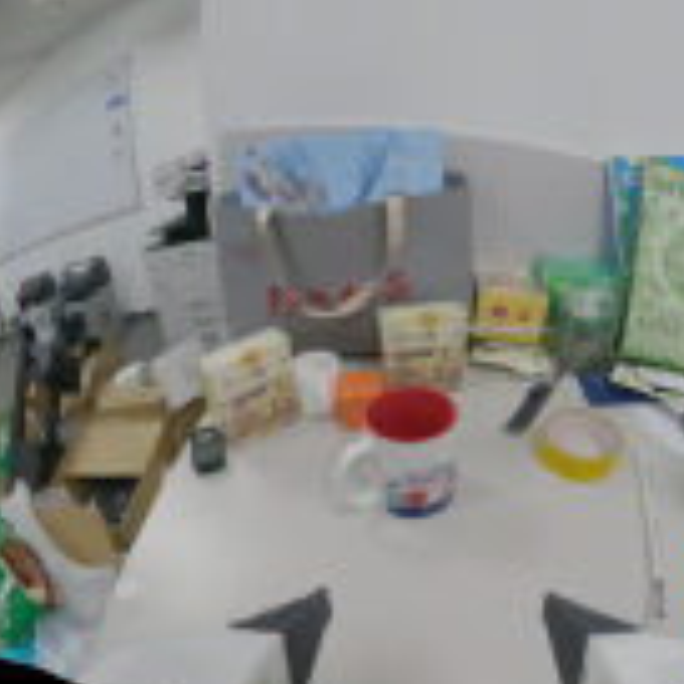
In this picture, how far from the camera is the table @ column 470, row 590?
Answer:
Approximately 29.3 cm
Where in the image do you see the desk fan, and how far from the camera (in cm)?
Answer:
Not found
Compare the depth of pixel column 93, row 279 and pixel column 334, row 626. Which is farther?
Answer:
Pixel column 93, row 279
